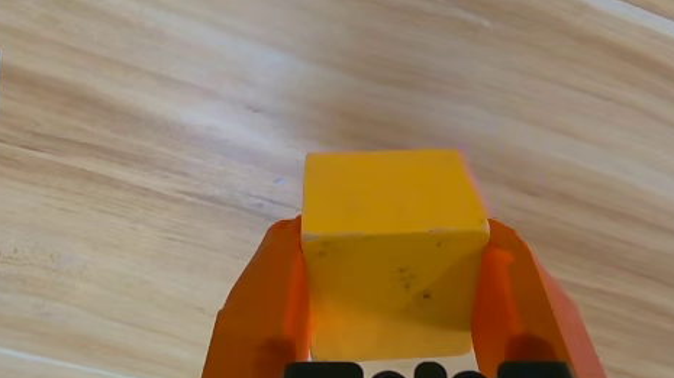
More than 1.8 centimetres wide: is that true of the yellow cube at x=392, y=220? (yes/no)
Yes
